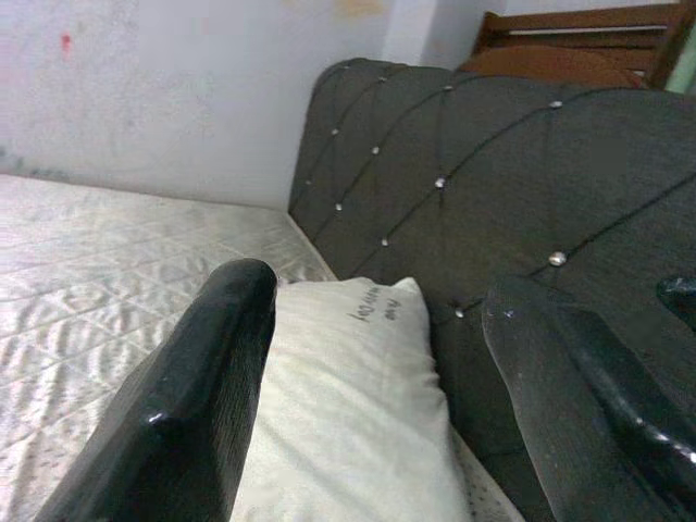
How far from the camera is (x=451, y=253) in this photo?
2.486ft

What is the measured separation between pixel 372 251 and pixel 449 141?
30.2cm

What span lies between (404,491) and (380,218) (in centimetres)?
65.2

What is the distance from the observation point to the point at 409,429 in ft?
1.498

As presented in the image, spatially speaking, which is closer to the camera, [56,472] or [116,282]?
[56,472]

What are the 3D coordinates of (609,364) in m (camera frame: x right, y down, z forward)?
(0.038, 0.015, 0.065)

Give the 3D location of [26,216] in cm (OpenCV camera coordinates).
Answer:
(-73.8, -9.6, 100.8)

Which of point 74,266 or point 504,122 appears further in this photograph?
point 74,266

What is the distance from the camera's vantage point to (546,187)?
0.600 metres

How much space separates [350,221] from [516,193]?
1.673ft

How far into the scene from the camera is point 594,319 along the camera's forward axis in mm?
77

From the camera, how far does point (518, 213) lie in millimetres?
637

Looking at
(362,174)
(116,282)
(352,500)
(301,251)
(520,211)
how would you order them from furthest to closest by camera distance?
(301,251)
(362,174)
(116,282)
(520,211)
(352,500)

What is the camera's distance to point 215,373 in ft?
0.210

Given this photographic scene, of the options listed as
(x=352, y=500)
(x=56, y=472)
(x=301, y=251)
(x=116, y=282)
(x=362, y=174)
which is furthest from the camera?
(x=301, y=251)

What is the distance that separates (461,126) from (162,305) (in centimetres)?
63.0

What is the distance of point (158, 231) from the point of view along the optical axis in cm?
112.2

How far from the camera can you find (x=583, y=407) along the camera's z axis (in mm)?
67

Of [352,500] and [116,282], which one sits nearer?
[352,500]

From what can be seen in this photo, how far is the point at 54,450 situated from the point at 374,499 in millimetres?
376

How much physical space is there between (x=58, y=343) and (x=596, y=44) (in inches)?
48.14

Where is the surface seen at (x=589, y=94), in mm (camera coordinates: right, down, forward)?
(320, -224, 603)

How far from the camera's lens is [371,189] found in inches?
40.00
